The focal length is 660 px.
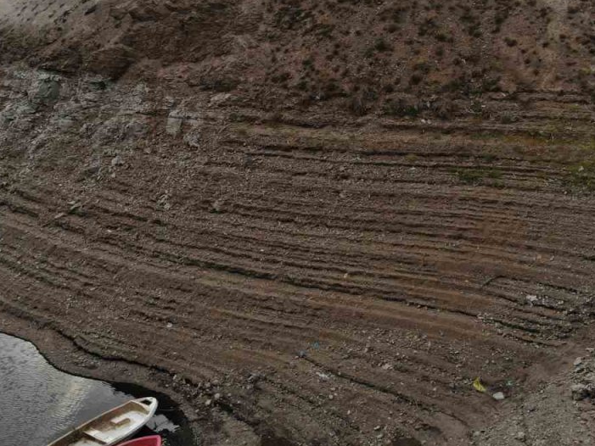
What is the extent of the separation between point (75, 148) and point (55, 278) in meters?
9.69

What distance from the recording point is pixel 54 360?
2836 cm

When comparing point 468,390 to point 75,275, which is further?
point 75,275

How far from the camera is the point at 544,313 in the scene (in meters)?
22.8

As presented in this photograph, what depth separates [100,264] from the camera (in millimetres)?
31777

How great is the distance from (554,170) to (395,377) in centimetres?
1088

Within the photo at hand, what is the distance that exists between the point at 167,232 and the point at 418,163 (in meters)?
12.2

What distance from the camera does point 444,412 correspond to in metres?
21.5

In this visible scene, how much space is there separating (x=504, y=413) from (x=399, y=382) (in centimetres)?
370

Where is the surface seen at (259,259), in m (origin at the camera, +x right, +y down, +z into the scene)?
(-1.63, 1.55, 28.70)

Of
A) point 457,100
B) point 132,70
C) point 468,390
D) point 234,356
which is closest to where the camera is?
point 468,390

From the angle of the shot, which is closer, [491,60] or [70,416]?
[70,416]

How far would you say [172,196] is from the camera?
33.0 metres

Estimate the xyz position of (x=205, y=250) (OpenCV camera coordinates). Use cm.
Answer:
(-412, 123, 3005)

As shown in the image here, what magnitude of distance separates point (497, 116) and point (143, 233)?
17566mm

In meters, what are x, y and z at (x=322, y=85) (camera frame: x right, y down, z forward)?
(1.29, -7.19, 34.03)

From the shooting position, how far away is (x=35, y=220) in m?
36.0

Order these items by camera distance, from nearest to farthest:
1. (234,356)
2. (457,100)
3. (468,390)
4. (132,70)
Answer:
(468,390), (234,356), (457,100), (132,70)

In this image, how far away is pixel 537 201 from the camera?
1019 inches

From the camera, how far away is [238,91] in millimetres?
36117

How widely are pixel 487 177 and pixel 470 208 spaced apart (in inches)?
69.4

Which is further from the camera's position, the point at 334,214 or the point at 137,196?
the point at 137,196

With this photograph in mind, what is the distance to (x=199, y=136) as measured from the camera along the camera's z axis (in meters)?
35.0
